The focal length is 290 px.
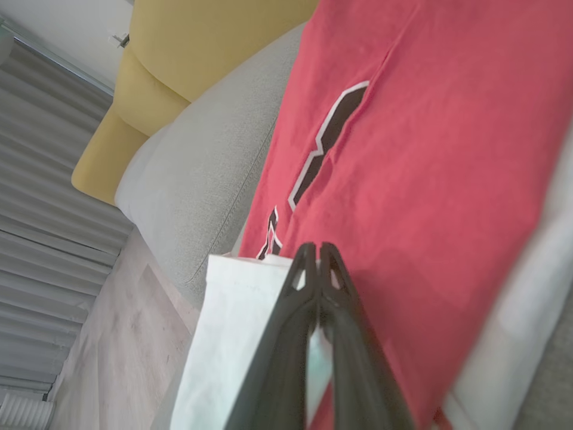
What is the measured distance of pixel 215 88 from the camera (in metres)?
0.85

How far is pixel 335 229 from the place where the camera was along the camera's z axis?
0.12 metres

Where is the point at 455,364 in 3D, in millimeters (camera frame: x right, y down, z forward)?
(47, 42, 75)

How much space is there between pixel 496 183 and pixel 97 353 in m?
2.53

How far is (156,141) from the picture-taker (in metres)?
1.55

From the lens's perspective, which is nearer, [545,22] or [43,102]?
[545,22]

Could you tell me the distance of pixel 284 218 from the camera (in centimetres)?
15.2

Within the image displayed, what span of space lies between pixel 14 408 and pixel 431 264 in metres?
3.27

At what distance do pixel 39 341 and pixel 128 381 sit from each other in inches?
85.79

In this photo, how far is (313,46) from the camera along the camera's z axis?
0.18 meters

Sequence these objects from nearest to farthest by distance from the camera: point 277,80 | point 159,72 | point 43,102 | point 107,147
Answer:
point 277,80 < point 159,72 < point 107,147 < point 43,102

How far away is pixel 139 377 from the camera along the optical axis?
50.40 inches

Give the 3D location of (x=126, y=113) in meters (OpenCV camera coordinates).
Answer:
(-1.050, -0.666, 2.043)

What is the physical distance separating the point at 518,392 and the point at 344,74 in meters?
0.16

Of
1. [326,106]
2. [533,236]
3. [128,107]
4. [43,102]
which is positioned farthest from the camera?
[43,102]

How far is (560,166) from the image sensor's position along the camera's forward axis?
0.248ft

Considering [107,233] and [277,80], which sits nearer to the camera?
[277,80]

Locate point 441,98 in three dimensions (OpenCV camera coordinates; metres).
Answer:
(0.060, -0.045, 0.109)

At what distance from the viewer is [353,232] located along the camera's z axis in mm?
112

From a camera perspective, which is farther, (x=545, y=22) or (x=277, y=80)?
(x=277, y=80)

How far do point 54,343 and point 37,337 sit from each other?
141 mm

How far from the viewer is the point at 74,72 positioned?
2.76 m

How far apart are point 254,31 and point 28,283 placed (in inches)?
126.04
